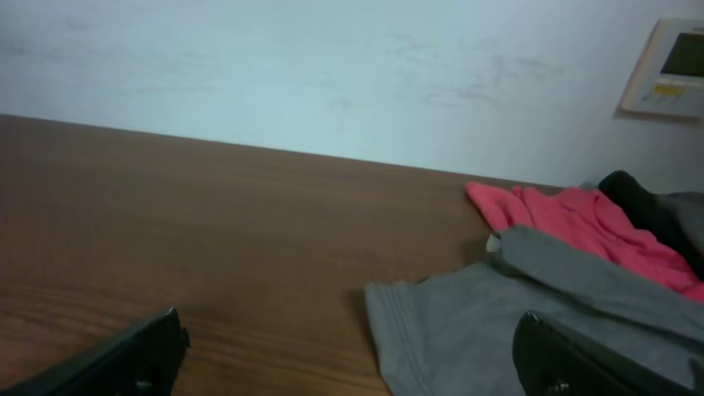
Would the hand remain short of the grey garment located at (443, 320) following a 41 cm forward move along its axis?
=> No.
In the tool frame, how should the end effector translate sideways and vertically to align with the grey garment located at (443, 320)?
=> You'd move 0.084 m right and 0.162 m down.
